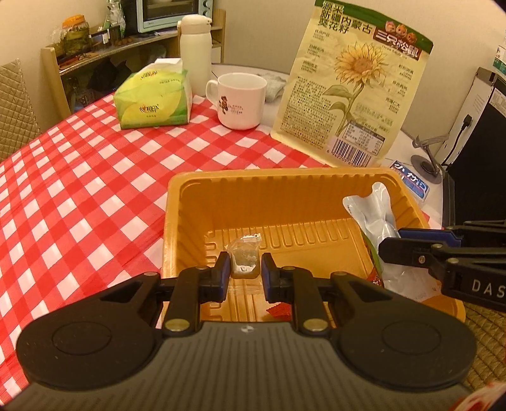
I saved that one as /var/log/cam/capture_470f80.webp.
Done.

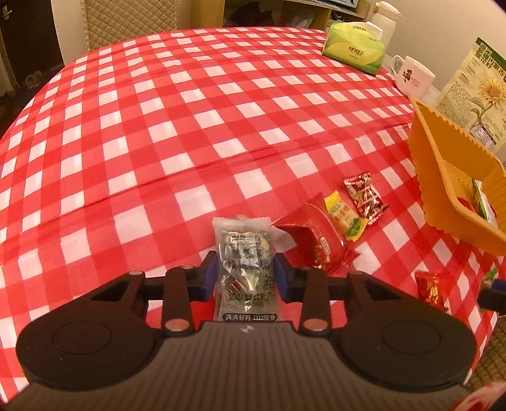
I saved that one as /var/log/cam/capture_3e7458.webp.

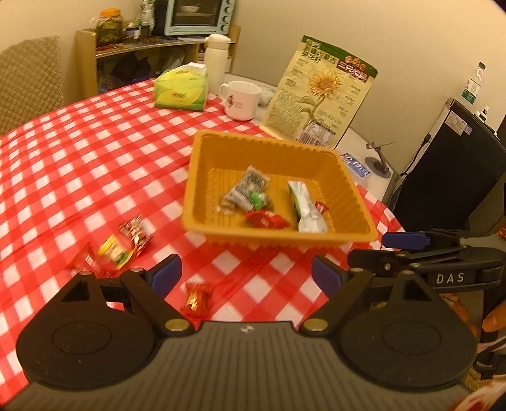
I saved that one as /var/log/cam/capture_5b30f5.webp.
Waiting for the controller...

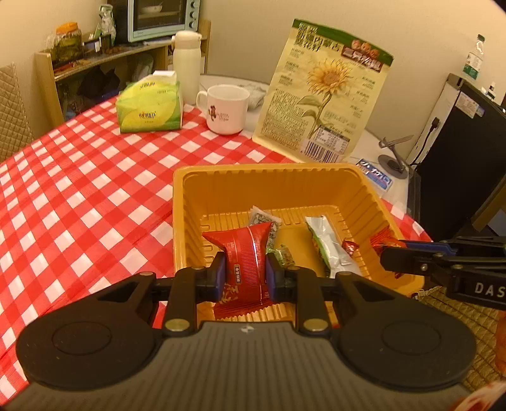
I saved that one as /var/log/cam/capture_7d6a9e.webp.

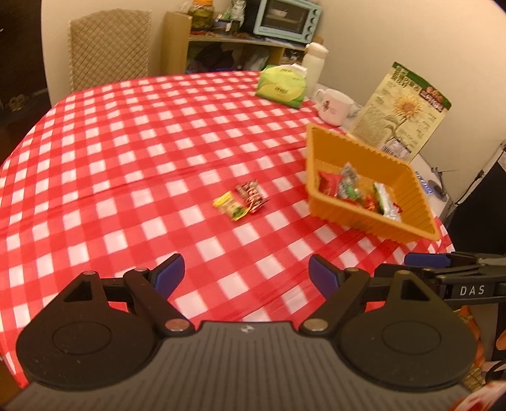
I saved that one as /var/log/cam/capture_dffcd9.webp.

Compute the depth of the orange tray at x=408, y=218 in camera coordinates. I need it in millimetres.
404
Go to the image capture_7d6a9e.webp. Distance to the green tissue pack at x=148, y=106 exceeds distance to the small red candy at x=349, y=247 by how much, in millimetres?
115
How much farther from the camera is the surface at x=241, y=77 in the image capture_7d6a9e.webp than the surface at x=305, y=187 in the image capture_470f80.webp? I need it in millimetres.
953
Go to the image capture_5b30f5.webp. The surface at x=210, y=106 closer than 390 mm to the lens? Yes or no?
No
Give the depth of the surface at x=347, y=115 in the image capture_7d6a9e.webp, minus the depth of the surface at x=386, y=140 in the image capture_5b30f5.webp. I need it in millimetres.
-625
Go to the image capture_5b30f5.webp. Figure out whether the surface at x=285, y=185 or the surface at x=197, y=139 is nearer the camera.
surface at x=197, y=139
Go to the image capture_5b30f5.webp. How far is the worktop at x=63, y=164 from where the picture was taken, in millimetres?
359
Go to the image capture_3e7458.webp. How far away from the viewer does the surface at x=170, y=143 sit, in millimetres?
235
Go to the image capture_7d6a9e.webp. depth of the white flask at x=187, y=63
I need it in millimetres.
474
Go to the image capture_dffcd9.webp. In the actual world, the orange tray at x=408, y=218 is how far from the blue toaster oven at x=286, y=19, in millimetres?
1382
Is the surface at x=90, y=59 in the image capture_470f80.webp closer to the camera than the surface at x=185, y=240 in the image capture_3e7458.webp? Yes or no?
No
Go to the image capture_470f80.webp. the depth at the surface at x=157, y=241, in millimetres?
251
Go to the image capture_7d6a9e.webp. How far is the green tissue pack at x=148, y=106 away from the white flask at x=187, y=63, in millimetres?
159
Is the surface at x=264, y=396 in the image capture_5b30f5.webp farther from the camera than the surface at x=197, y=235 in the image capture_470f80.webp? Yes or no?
No
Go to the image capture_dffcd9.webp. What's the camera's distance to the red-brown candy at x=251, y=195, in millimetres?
357
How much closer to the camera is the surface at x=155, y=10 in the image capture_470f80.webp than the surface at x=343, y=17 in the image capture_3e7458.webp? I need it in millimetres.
239
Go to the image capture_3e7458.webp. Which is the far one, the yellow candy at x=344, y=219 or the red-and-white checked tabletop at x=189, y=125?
red-and-white checked tabletop
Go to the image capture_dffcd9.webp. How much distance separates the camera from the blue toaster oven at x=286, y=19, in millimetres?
1140
